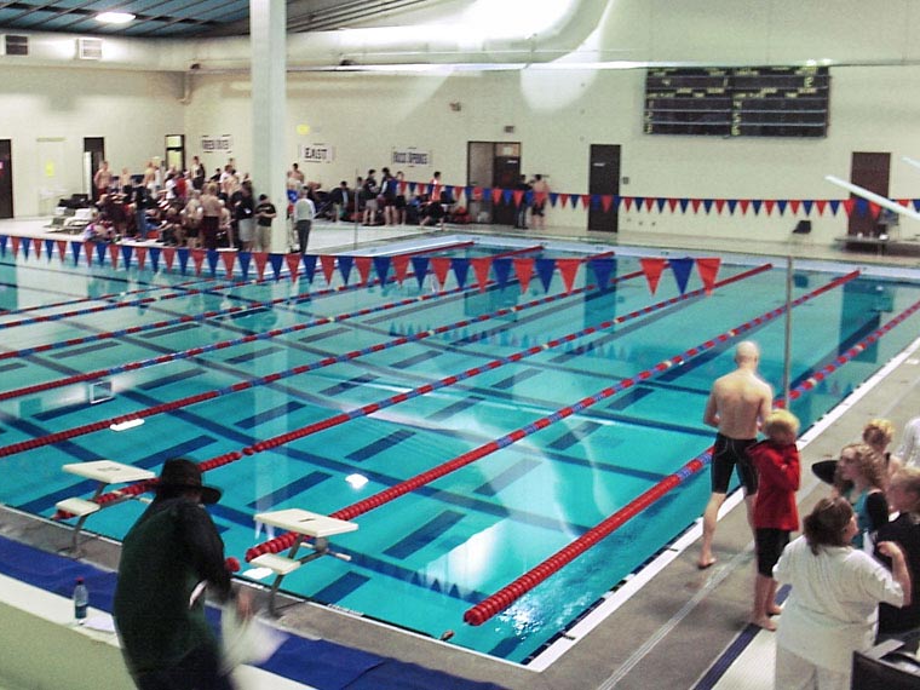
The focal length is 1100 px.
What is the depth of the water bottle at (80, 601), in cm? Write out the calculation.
Edge pixels: (80, 578), (80, 623)
True span ≈ 17.7 cm
Span in the image = 623 - 578 = 45 px
Distance from the camera = focal length × true span / span in the image = 1100 × 17.7 / 45 = 432.7 cm
